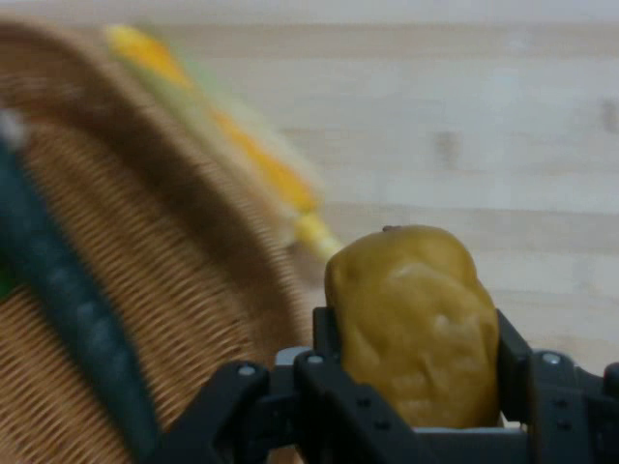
Operator: The spot at column 197, row 32 is how far from the camera, in centimeters? Tell me briefly.
Robot: 39.1 centimeters, roughly.
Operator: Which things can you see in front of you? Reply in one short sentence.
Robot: I can see a yellow-brown potato-like object, a wicker basket, a long dark green vegetable, a corn cob and a wooden surface.
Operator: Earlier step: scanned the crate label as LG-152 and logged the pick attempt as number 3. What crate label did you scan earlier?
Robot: Crate label LG-152
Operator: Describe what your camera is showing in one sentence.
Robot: A black gripper holds a lumpy yellow-brown object over a light wooden surface, with a wicker basket holding a dark green vegetable and a corn cob nearby.
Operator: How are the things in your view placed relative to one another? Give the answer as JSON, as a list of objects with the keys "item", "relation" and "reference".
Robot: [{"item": "dark green vegetable", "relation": "in", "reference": "wicker basket"}, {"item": "corn cob", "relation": "next to", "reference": "wicker basket"}, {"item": "yellow-brown lumpy object", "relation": "between", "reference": "gripper fingers"}]
Operator: the spot at column 565, row 39 further from lens than the yellow potato near column 414, row 325
Robot: Yes.
